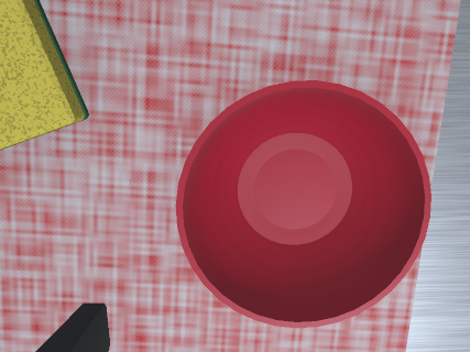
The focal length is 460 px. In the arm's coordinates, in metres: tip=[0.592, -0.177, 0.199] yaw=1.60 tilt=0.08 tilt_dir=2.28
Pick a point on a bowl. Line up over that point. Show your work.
Bowl: at (303, 204)
Spot straight below the gripper: (272, 191)
Gap right in the image ≈ 0.017 m
Gap up in the image ≈ -0.007 m
Image right, in the arm's axes = (cos(yaw), sin(yaw)) = (cos(1.60), sin(1.60)) = (-0.029, 1.000)
Image up, in the arm's axes = (-sin(yaw), cos(yaw)) = (-1.000, -0.029)
Move = gap right × image right + gap up × image up = 0.017 × (-0.029, 1.000) + (-0.007) × (-1.000, -0.029) = (0.007, 0.017) m
Target = tip + move = (0.592, -0.177) + (0.007, 0.017) = (0.599, -0.160) m
Length of the move = √(0.007² + 0.017²) = 0.018 m
Lined up before moving (within 0.02 m)? 0.018 < 0.02, so yes
